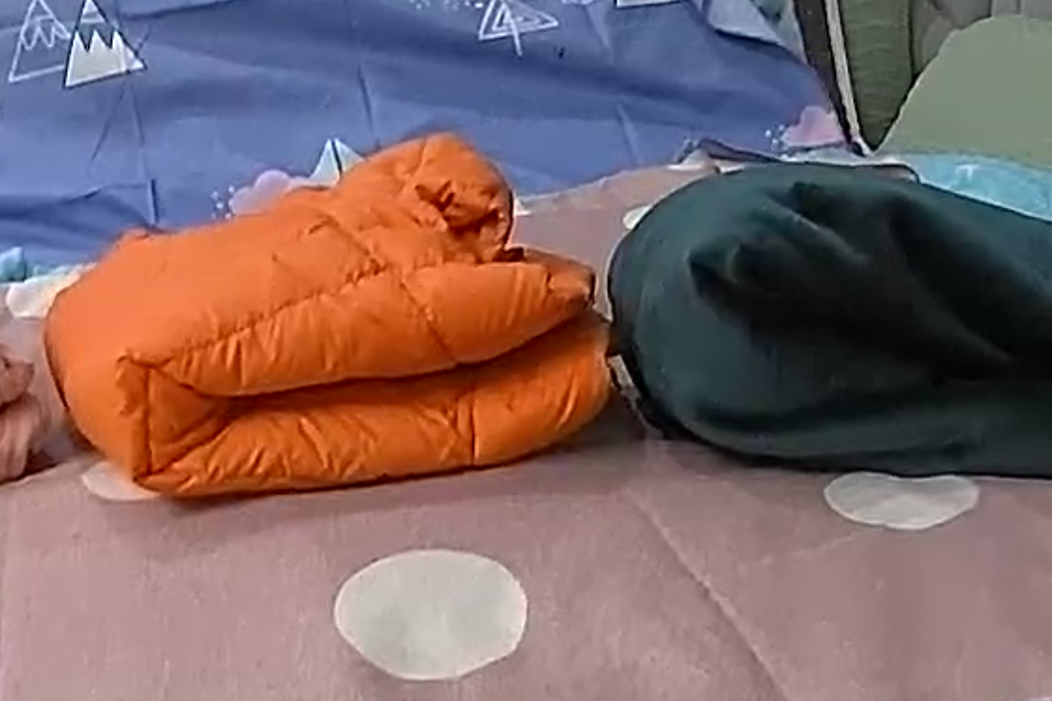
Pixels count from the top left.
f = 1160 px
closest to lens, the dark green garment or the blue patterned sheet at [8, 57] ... The dark green garment
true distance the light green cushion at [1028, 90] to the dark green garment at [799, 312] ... 806 mm
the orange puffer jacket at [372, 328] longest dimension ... 223 mm
